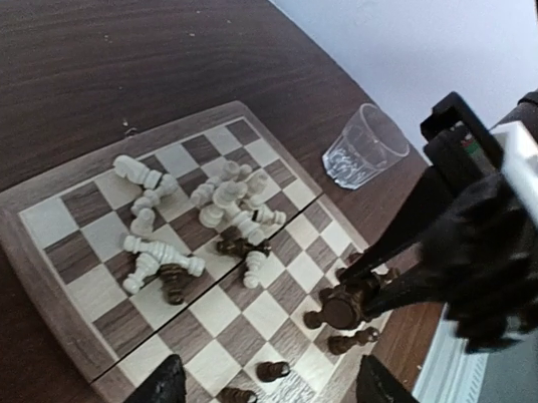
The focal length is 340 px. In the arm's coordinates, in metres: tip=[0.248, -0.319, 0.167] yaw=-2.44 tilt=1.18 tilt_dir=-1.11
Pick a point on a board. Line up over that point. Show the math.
Board: pixel (60, 224)
Spot straight below the gripper: (159, 398)
Gap right in the image ≈ -0.096 m
Gap up in the image ≈ 0.097 m
Image right, in the arm's axes = (cos(yaw), sin(yaw)) = (cos(-2.44), sin(-2.44)) = (-0.764, -0.645)
Image up, in the arm's axes = (-sin(yaw), cos(yaw)) = (0.645, -0.764)
Move = gap right · image right + gap up · image up = -0.096 · (-0.764, -0.645) + 0.097 · (0.645, -0.764) = (0.136, -0.012) m
New position = tip + move = (0.248, -0.319) + (0.136, -0.012) = (0.384, -0.331) m
Length of the move = √(0.136² + (-0.012)²) = 0.137 m
Lined up already (within 0.02 m)? 0.137 ≥ 0.02, so no
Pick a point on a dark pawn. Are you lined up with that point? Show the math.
Dark pawn: pixel (267, 371)
Spot straight below the gripper: (159, 398)
Gap right in the image ≈ 0.067 m
Gap up in the image ≈ 0.026 m
Image right, in the arm's axes = (cos(yaw), sin(yaw)) = (cos(-2.44), sin(-2.44)) = (-0.764, -0.645)
Image up, in the arm's axes = (-sin(yaw), cos(yaw)) = (0.645, -0.764)
Move = gap right · image right + gap up · image up = 0.067 · (-0.764, -0.645) + 0.026 · (0.645, -0.764) = (-0.034, -0.063) m
New position = tip + move = (0.248, -0.319) + (-0.034, -0.063) = (0.214, -0.382) m
Length of the move = √((-0.034)² + (-0.063)²) = 0.072 m
Lined up (within 0.02 m)? 0.072 ≥ 0.02, so no
